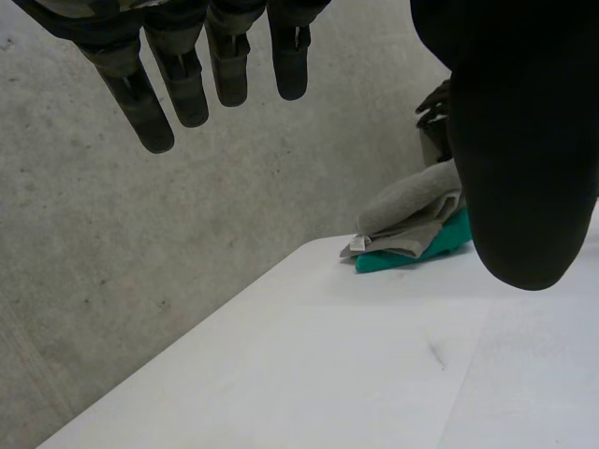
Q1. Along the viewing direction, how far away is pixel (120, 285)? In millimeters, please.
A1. About 649 millimeters from the camera.

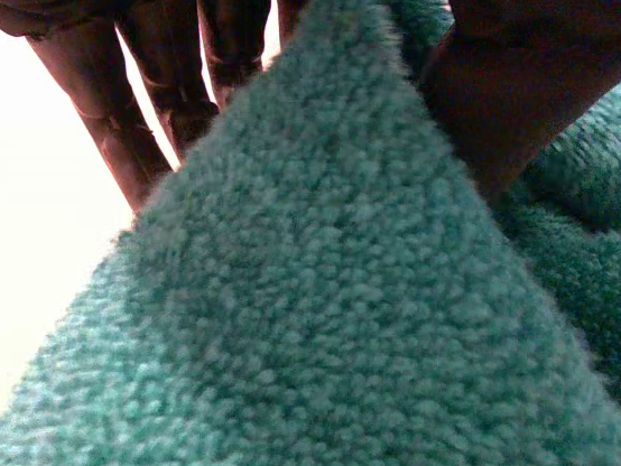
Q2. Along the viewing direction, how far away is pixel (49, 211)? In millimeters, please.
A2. About 578 millimeters from the camera.

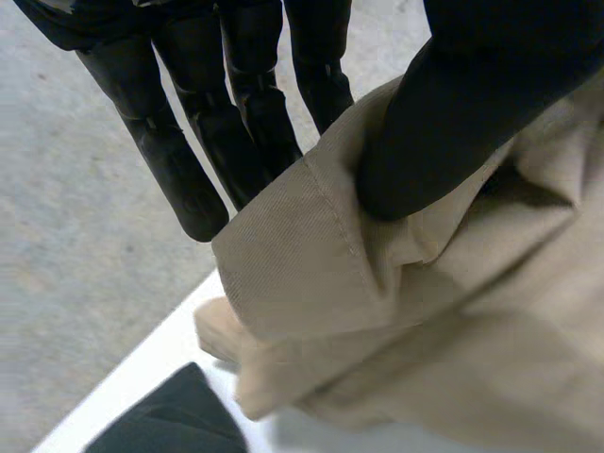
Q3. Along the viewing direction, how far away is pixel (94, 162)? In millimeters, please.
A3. About 464 millimeters from the camera.

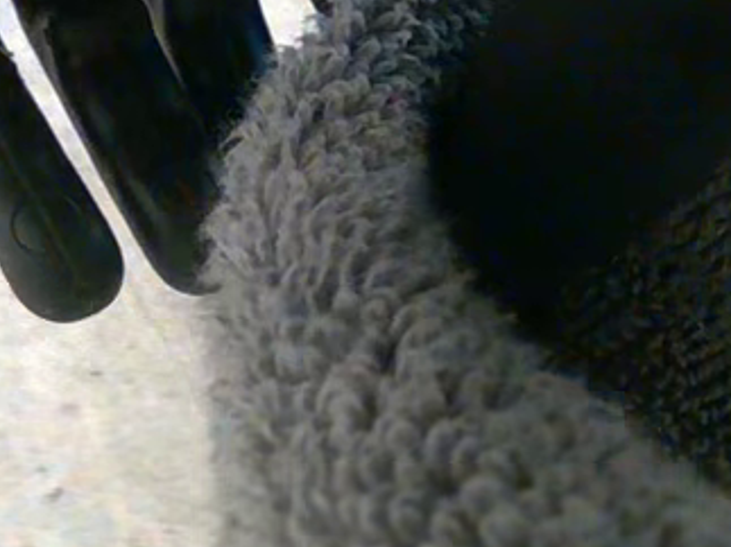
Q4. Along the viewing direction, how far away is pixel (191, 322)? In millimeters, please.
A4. About 679 millimeters from the camera.

